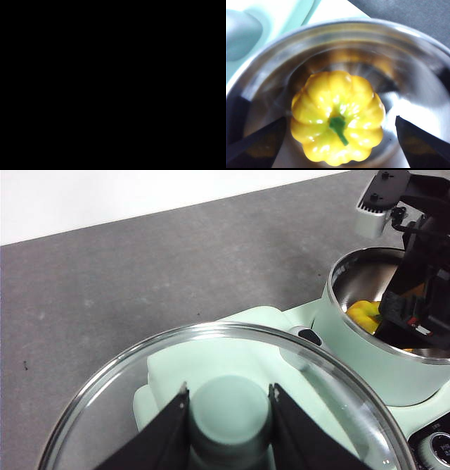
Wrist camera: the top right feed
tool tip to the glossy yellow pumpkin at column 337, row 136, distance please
1.3 centimeters
